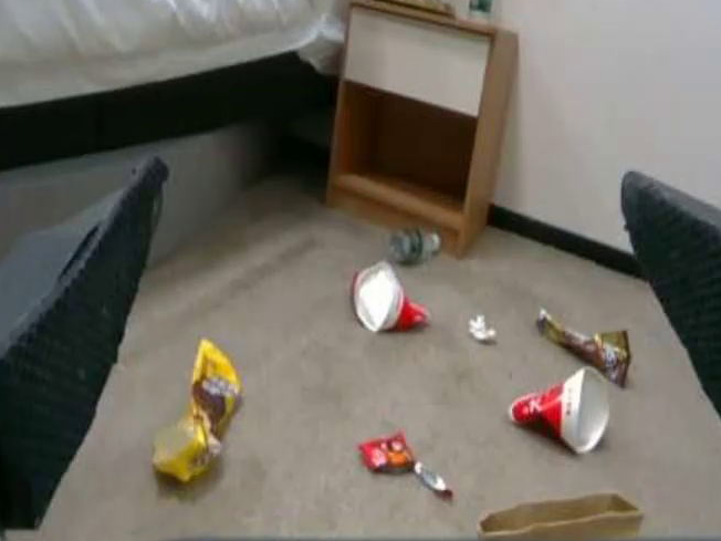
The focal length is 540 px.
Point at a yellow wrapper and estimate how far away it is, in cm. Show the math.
Position in the image: (185, 445)
Edges: (171, 475), (228, 359)
Apparent size = √((228 - 171)² + (475 - 359)²) = 129 px
Physical size ≈ 15.8 cm
Depth = focal length × physical size / apparent size = 540 × 15.8 / 129 = 66.1 cm
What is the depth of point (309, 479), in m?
0.648
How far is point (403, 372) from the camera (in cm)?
87.6
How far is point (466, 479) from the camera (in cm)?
69.8
